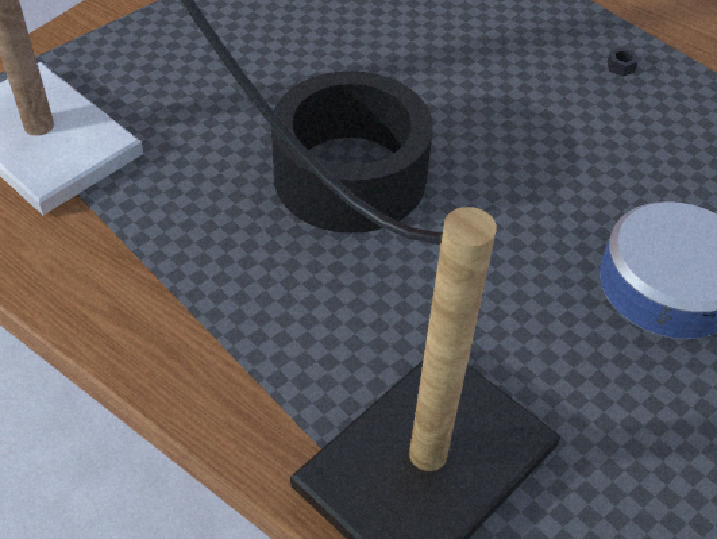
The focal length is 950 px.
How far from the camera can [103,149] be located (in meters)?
0.631

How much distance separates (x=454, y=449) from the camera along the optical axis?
19.53 inches

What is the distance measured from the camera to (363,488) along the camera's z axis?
0.480m

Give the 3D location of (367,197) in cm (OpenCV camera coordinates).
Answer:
(0.6, -4.4, 58.6)

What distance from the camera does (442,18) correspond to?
75.8 cm

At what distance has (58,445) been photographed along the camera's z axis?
1.307 metres

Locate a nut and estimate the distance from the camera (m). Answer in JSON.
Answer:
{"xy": [621, 61], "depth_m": 0.713}

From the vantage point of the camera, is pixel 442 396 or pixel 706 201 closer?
pixel 442 396

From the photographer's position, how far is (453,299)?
0.377m

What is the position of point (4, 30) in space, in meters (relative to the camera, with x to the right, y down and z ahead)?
(-0.215, -0.145, 0.571)

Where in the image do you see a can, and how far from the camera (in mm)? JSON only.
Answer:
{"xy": [677, 270], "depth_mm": 552}

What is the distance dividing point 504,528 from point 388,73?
36.4 centimetres

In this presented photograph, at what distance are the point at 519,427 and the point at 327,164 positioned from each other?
0.196 m

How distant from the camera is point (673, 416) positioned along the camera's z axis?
0.531m

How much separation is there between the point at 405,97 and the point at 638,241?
0.174 meters

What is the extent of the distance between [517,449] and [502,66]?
334mm

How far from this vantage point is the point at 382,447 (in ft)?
1.624
